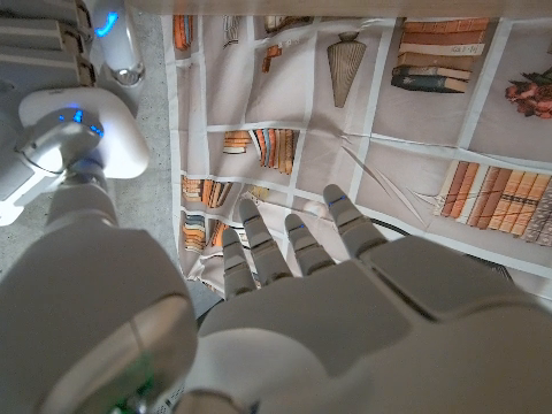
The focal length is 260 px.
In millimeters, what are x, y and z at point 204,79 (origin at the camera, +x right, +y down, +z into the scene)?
(-230, -366, 789)

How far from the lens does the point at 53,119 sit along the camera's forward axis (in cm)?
8.8

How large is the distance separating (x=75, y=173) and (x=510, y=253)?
2.142ft

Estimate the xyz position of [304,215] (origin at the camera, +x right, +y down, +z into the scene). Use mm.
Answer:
(68, 21, 692)

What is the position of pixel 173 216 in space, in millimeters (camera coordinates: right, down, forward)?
(-440, 38, 1036)

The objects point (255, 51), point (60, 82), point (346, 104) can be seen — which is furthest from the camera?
point (255, 51)

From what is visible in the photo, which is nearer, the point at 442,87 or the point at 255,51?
the point at 442,87

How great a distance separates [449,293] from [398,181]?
56.7 centimetres

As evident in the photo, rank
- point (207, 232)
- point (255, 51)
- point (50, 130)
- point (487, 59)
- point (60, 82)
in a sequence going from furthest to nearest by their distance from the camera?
1. point (207, 232)
2. point (255, 51)
3. point (487, 59)
4. point (60, 82)
5. point (50, 130)

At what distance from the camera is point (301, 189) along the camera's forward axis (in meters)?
0.682

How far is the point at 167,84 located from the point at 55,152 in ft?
3.121

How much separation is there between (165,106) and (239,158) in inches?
15.46

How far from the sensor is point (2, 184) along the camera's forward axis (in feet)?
0.314

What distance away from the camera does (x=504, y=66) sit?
0.478m

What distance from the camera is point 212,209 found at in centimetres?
90.9

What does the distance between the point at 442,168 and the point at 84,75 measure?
0.583 meters

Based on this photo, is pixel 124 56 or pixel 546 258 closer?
pixel 124 56

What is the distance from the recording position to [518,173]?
494 millimetres

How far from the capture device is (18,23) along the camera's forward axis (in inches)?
4.17

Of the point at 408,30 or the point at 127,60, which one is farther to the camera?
the point at 408,30

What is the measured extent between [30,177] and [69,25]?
0.079 m

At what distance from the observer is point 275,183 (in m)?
0.714

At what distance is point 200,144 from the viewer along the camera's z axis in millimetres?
864
